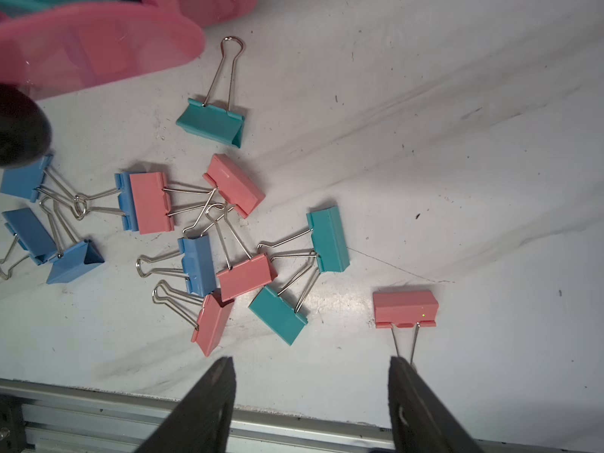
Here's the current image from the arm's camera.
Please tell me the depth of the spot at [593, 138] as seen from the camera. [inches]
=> Approximately 7.1 inches.
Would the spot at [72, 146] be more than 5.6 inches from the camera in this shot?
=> Yes.
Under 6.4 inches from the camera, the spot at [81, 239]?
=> No.
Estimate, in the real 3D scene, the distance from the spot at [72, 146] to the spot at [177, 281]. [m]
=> Approximately 0.154 meters.
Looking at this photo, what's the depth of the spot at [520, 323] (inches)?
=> Approximately 8.1 inches.
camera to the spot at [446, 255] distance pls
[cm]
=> Approximately 20.8 centimeters.
